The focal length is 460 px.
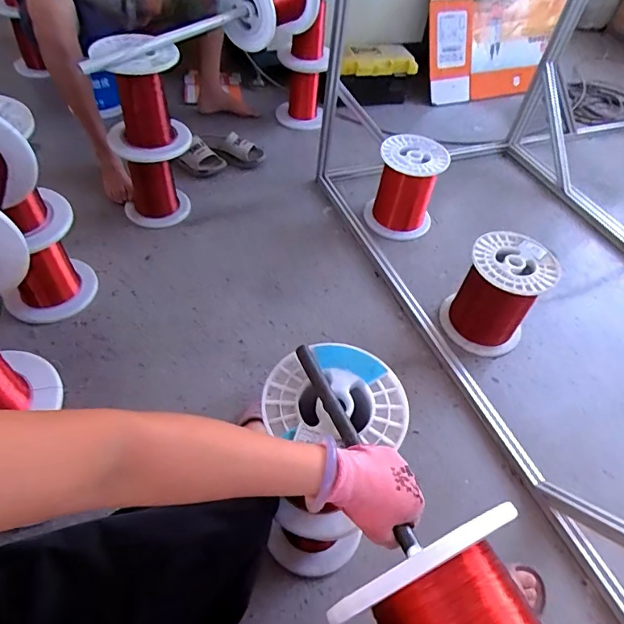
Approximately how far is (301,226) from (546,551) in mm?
1026

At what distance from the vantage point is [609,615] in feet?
2.639

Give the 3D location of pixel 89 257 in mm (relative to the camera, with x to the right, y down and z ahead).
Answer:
(-598, -146, 1228)

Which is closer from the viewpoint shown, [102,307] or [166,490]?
[166,490]

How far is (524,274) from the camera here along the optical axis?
1.017m

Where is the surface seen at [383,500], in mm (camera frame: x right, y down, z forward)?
(66, 173, 420)

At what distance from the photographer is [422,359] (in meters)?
1.129

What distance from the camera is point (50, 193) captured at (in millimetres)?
1020

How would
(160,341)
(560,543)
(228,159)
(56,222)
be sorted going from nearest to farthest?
(560,543) < (56,222) < (160,341) < (228,159)

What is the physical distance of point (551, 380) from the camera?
3.660ft

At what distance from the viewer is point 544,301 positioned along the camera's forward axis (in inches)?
48.79

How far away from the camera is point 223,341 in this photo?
1106 millimetres

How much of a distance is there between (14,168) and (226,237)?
0.633 meters

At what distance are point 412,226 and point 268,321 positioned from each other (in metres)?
0.540

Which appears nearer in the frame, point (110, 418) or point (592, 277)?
point (110, 418)

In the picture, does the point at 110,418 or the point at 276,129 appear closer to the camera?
the point at 110,418

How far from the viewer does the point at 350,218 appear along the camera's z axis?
143.5 centimetres

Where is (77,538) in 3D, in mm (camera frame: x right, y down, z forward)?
(-214, 207, 417)

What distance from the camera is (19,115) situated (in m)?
0.829

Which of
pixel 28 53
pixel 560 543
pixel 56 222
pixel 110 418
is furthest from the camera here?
pixel 28 53

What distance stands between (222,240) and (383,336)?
0.553 meters

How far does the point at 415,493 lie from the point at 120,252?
1.075m

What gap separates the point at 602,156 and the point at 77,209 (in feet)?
6.145
